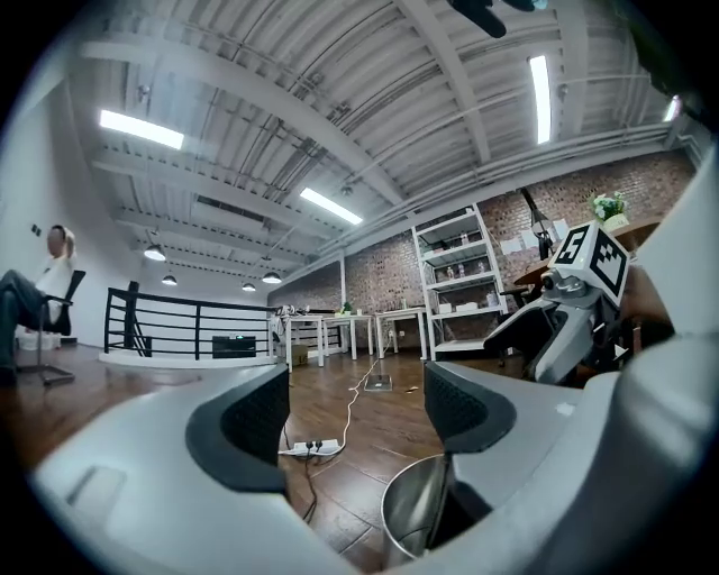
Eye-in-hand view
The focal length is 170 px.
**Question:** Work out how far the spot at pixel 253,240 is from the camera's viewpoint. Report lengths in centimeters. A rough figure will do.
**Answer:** The camera sees the spot at pixel 253,240 at a depth of 403 cm.

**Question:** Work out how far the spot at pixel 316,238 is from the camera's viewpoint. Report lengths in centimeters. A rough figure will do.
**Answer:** The camera sees the spot at pixel 316,238 at a depth of 449 cm.

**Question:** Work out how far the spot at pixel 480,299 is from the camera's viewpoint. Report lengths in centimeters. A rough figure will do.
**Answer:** The camera sees the spot at pixel 480,299 at a depth of 222 cm.

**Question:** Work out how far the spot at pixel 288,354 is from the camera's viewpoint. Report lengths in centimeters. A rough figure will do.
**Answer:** The camera sees the spot at pixel 288,354 at a depth of 197 cm.

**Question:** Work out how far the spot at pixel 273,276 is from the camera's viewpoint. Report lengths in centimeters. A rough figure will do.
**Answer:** The camera sees the spot at pixel 273,276 at a depth of 411 cm.

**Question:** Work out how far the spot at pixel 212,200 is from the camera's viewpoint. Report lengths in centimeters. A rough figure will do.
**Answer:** The camera sees the spot at pixel 212,200 at a depth of 233 cm.

